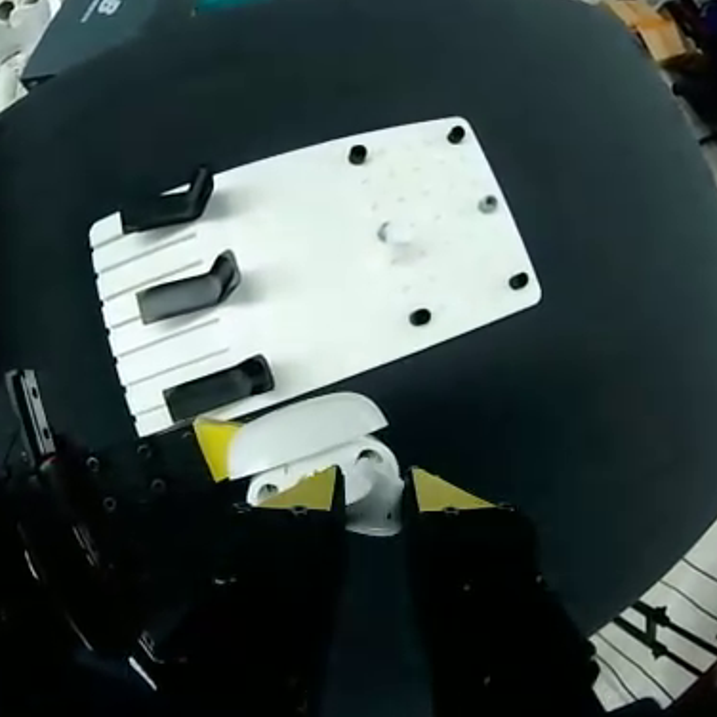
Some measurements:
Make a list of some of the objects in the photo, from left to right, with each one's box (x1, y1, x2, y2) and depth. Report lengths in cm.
- white board: [90, 118, 542, 437], 26.4 cm
- black plastic bracket: [120, 166, 214, 233], 22.3 cm
- black plastic bracket: [137, 252, 240, 324], 21.1 cm
- black plastic bracket: [164, 355, 275, 421], 20.9 cm

